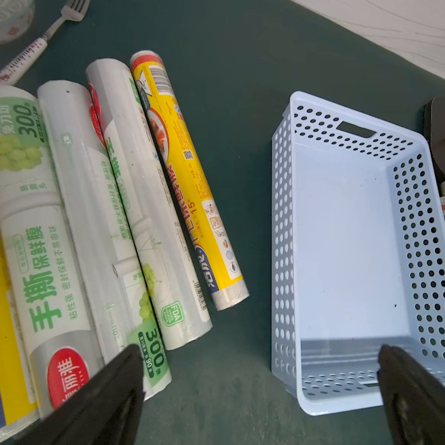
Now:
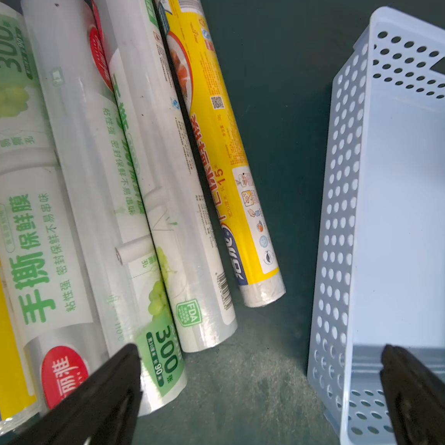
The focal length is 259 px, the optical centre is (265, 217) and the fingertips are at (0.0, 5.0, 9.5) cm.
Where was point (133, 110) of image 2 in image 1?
[124, 162]
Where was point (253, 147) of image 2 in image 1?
[216, 185]
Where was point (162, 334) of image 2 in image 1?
[150, 334]
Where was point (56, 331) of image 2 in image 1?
[61, 337]
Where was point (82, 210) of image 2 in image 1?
[82, 238]
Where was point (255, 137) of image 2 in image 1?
[217, 179]
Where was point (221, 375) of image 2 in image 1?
[200, 376]
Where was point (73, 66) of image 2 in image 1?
[77, 132]
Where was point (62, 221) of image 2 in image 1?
[66, 247]
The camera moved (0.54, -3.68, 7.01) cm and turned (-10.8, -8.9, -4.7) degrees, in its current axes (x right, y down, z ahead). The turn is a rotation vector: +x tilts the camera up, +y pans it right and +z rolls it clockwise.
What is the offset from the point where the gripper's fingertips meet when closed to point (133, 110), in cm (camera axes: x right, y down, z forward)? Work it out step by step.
Same point in image 1: (124, 162)
Lens distortion: small
Without the rotation = (124, 162) rotated by (10.8, 8.9, 4.7) degrees = (172, 104)
Disparity in x = 172 − 133 = 39 px
Pixels from centre = 172 − 265 = -93 px
Depth = (focal length × move right − pixels from centre × move ahead) / disparity = (259 × 0.54 − (-93) × 7.01) / 39 = (139.86 − (-651.93)) / 39 = 791.79 / 39 = 20.3 cm
Right of the camera ≈ -10.4 cm
Down from the camera ≈ -7.8 cm
Offset = (right, down, depth) − fingertips = (-10.4, -7.8, 20.3) − (0.0, 5.0, 9.5) = (-10.4, -12.8, 10.8) cm
Would closing now pinch that exact spot? no
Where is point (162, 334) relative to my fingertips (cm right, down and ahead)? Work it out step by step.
Same point in image 1: (150, 334)
Lens distortion: small
Without the rotation = (150, 334) rotated by (10.8, 8.9, 4.7) degrees = (194, 268)
Disparity in y = 268 − 334 = -66 px
Pixels from centre = 268 − 217 = 51 px
Depth = (focal length × move down − pixels from centre × move ahead) / disparity = (259 × (-3.68) − 51 × 7.01) / (-66) = (-953.12 − 357.51) / (-66) = -1310.63 / (-66) = 19.9 cm
Right of the camera ≈ -7.9 cm
Down from the camera ≈ 8.4 cm
Offset = (right, down, depth) − fingertips = (-7.9, 8.4, 19.9) − (0.0, 5.0, 9.5) = (-7.9, 3.4, 10.4) cm
Would closing now pinch that exact spot? no
